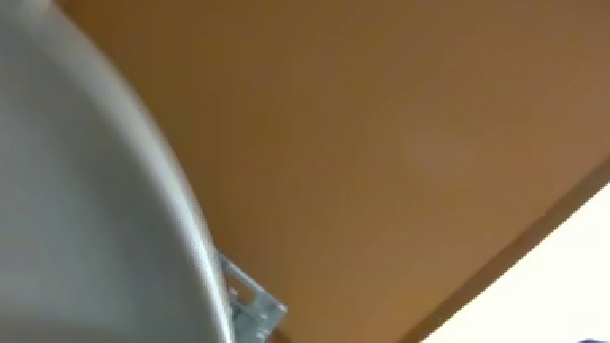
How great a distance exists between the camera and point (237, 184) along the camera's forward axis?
2.808 ft

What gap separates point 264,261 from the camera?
878mm

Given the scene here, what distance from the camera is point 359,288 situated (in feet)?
2.87

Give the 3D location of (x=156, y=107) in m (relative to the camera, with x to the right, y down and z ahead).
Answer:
(-0.249, -0.107, 0.845)

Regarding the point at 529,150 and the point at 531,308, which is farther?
the point at 531,308

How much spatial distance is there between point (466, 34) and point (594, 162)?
267 mm

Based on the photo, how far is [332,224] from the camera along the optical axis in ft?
2.81

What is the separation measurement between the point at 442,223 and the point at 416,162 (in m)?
0.10

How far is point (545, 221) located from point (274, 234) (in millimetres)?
419

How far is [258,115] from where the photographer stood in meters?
0.83

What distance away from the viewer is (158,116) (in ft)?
2.78

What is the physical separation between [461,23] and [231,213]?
0.46 metres

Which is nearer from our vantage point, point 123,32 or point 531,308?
point 123,32

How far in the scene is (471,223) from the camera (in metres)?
0.84

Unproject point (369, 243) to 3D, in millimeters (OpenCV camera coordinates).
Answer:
(103, 119, 858)

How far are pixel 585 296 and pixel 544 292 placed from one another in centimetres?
13.8

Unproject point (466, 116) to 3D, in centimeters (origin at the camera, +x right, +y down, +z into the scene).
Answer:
(23.8, -8.1, 81.3)

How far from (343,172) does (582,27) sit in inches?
15.22

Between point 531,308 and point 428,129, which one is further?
point 531,308

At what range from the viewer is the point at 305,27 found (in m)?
0.81

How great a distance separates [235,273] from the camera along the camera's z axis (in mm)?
740
